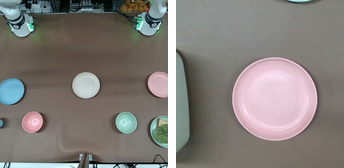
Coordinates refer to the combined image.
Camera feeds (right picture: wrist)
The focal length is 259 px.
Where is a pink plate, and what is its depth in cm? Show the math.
Position in the image: (274, 98)
Edge pixels: (232, 99), (317, 99)
Span in the image = 317 − 232 = 85 px
Real span ≈ 20.2 cm
Distance from the camera = focal length × real span / span in the image = 259 × 20.2 / 85 = 61.6 cm
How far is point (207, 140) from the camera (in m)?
0.642
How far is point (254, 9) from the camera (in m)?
0.591
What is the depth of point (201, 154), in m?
0.648
